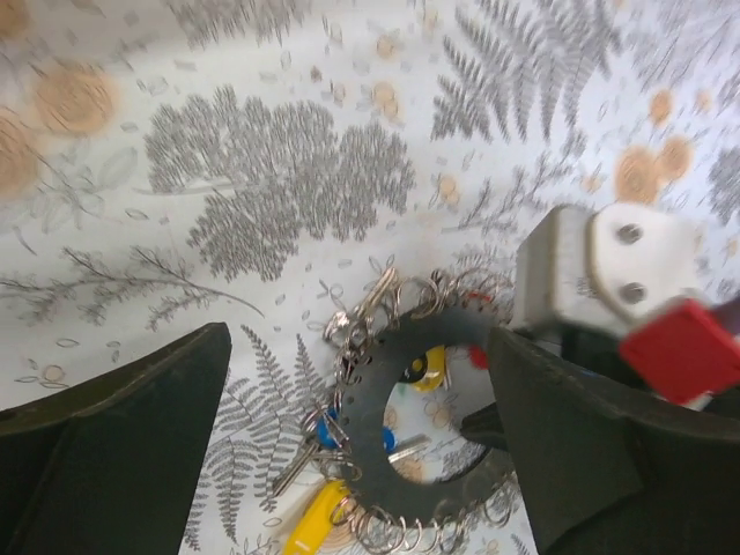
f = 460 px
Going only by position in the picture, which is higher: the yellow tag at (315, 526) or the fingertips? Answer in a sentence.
The fingertips are higher in the picture.

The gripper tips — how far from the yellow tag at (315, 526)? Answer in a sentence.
From the end effector fingertips to the yellow tag at (315, 526) it is 0.140 meters.

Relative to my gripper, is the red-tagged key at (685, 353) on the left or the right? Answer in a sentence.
To bring the tool in line with the red-tagged key at (685, 353), nudge it right.

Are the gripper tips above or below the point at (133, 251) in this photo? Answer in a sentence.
In the photo, the gripper tips are below the point at (133, 251).

